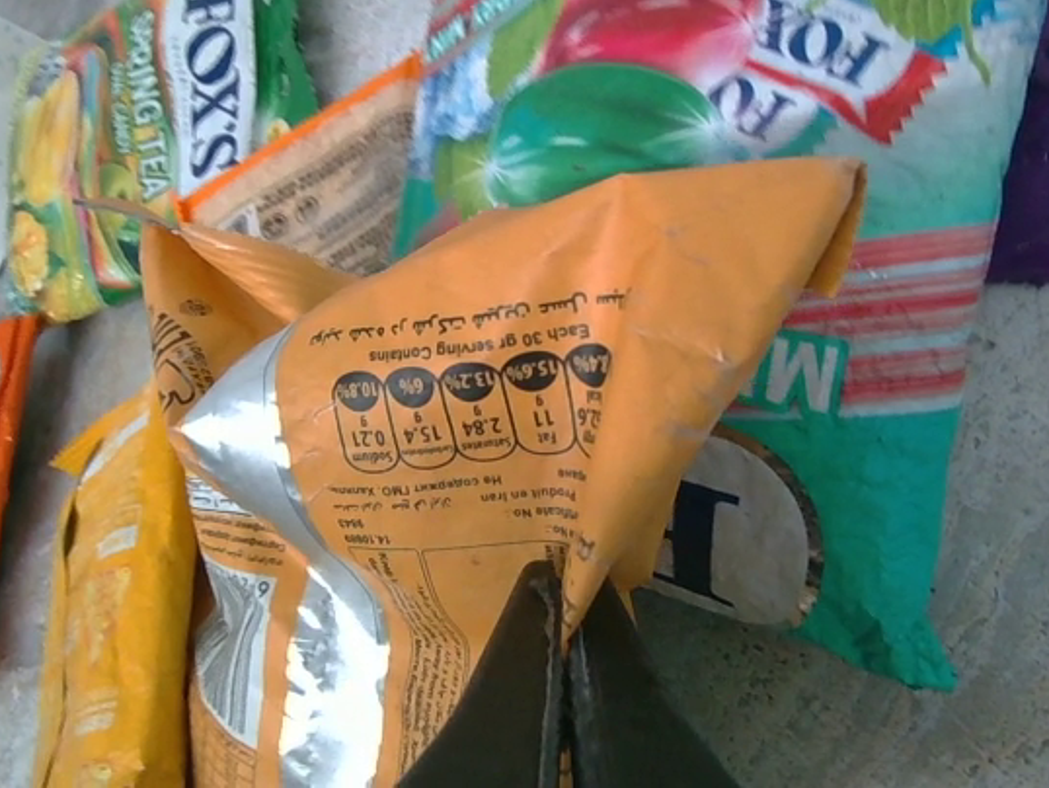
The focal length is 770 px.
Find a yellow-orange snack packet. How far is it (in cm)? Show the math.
Position in the image: (498, 402)
Edge pixels: (421, 251), (657, 549)
Apparent size = sqrt((657 - 421)**2 + (549 - 251)**2) = 380 px
Real size ~ 4.7 cm
Depth = focal length * real size / apparent size = 770 * 4.7 / 380 = 9.5 cm
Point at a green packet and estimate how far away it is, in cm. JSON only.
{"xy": [182, 77], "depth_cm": 26.4}
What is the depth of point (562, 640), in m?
0.07
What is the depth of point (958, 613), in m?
0.12
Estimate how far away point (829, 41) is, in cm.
10.7
